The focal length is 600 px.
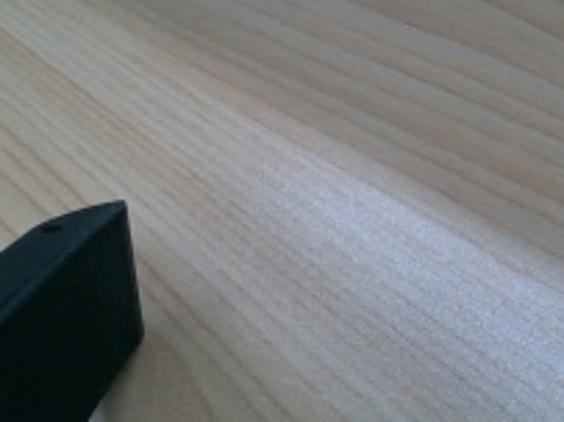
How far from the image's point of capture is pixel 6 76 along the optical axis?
6.76 inches

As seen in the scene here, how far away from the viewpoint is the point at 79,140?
0.506ft

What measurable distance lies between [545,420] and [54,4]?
175mm

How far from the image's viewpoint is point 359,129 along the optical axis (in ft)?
0.48

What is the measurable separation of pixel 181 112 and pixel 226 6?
0.145ft

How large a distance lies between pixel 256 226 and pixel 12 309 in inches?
2.69

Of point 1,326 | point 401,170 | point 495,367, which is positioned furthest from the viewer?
point 401,170

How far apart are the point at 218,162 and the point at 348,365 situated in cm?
5.9

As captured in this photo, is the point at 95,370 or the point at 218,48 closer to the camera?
the point at 95,370

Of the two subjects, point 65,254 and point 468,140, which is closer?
point 65,254

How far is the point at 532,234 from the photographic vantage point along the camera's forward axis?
0.12 metres

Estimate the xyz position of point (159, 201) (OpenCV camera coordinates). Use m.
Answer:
(-0.027, -0.002, 0.140)

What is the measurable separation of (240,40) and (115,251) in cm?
9.8

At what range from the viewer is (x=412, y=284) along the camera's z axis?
0.12 metres

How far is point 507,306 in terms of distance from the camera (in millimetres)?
113

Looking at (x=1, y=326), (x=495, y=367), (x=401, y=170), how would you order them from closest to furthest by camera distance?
(x=1, y=326) < (x=495, y=367) < (x=401, y=170)

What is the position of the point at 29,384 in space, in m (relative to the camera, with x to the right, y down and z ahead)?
(-0.027, 0.019, 0.072)

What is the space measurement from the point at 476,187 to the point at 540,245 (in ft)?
0.06

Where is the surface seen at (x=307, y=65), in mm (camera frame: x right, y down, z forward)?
(7, -39, 161)

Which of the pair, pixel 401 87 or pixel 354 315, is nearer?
pixel 354 315

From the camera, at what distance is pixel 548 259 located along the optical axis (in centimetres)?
11.7

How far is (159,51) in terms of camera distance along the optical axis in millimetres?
171

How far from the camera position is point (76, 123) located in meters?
0.16
